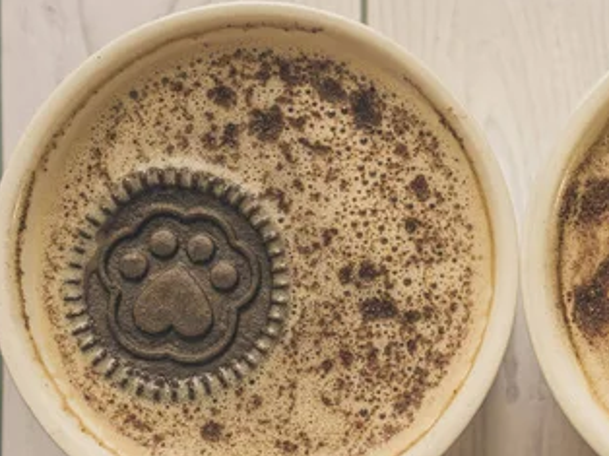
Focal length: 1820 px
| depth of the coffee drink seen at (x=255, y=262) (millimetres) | 328 |
